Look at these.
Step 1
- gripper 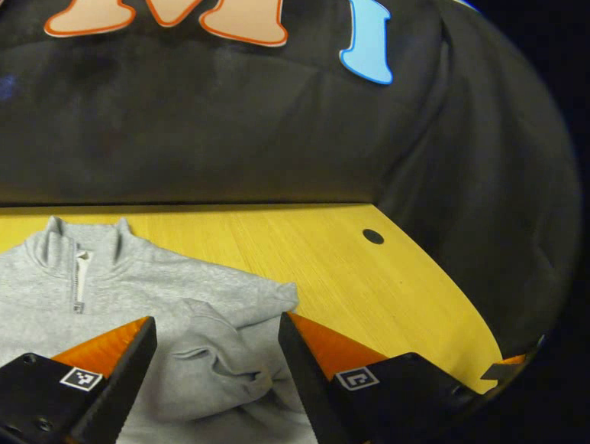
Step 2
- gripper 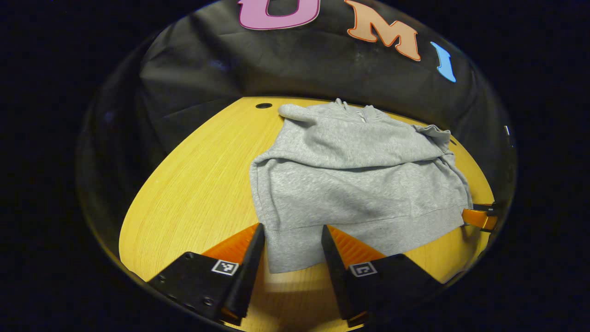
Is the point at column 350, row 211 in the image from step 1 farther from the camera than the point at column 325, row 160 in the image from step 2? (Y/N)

Y.

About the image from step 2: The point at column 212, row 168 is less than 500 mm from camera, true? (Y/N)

Y.

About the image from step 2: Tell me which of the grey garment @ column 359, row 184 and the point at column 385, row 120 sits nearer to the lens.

The grey garment @ column 359, row 184.

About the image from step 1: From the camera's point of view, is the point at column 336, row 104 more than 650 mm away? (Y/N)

N.

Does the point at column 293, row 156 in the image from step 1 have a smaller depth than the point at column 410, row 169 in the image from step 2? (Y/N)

N.

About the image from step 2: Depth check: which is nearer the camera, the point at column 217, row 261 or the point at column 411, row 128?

The point at column 217, row 261.

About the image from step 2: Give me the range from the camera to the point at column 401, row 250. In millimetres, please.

About 106 mm.

